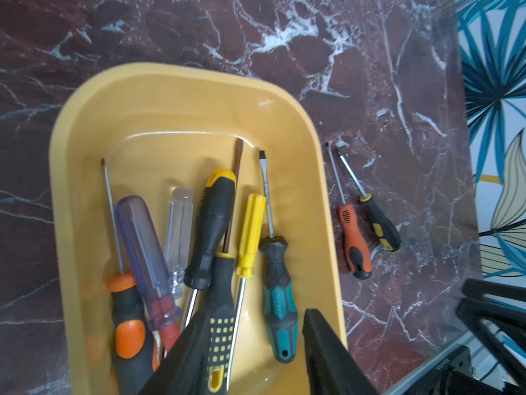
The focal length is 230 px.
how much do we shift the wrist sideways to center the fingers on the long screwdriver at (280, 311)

2.1cm to the right.

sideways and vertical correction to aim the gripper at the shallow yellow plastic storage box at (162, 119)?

6.9cm to the left and 5.5cm up.

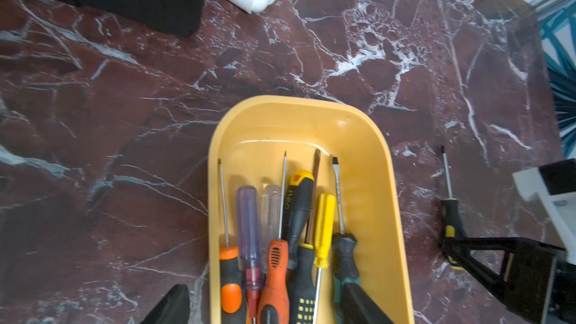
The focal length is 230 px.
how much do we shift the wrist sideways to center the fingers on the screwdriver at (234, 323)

2.3cm to the left.

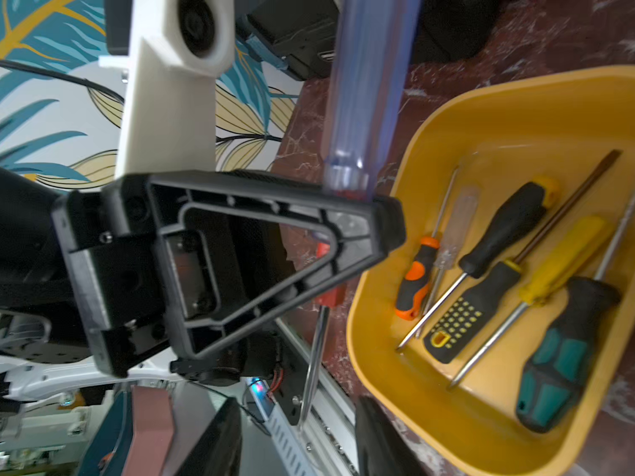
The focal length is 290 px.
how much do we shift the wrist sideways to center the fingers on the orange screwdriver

10.8cm to the right.

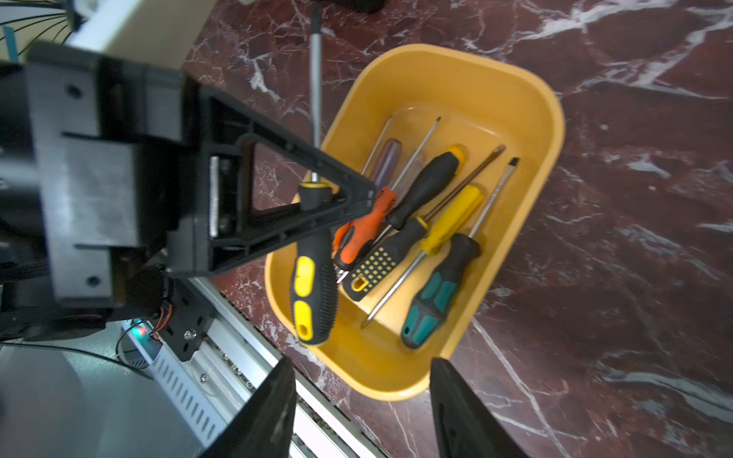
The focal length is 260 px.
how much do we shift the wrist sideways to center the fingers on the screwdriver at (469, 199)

9.3cm to the right.

